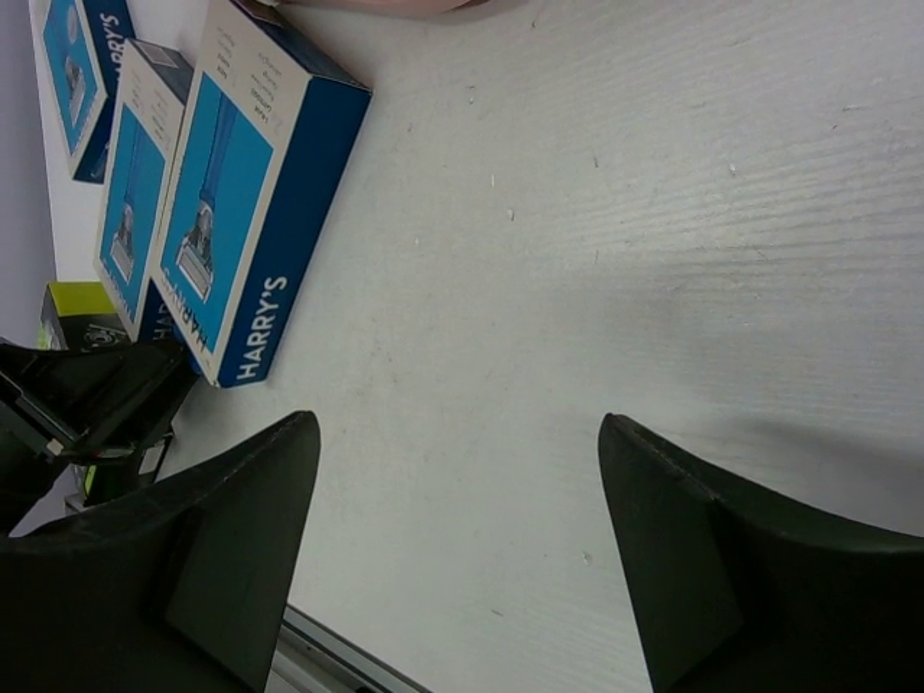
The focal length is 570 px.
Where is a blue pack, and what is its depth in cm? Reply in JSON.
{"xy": [155, 83], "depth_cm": 35.8}
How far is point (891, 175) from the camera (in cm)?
13.7
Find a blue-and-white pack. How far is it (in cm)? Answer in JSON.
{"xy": [275, 111], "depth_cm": 26.3}
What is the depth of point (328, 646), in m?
0.333
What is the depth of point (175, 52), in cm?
39.9
